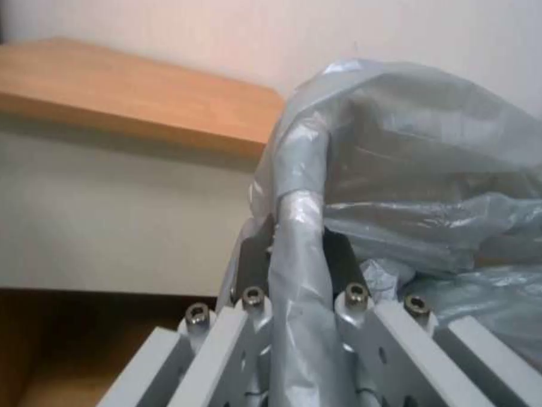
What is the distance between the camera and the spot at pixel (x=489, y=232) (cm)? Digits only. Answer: 17.2
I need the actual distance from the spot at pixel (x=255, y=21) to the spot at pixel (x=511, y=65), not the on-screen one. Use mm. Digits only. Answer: 670
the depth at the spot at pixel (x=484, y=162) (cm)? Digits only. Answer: 16.2
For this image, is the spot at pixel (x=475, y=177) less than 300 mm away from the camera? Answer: Yes
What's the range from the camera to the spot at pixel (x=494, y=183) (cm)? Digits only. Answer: 16.7
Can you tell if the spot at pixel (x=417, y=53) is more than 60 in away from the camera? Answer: No
